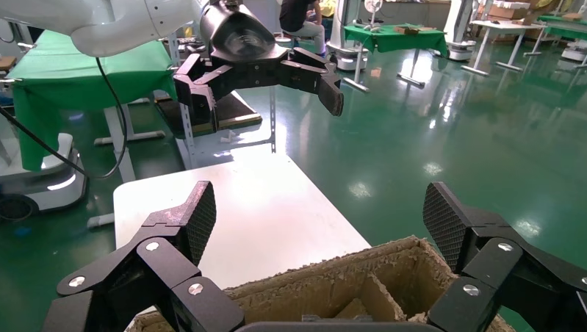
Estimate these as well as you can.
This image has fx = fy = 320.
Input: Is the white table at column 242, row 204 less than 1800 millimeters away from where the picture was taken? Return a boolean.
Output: true
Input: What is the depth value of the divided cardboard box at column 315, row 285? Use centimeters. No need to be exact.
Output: Somewhere near 44 centimeters.
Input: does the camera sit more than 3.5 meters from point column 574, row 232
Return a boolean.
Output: false
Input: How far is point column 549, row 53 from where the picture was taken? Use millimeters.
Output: Its depth is about 6057 millimeters.
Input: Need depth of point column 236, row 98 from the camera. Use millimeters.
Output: Roughly 2296 millimeters from the viewpoint.
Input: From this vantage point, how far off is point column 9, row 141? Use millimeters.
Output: Point column 9, row 141 sits about 1794 millimeters away.
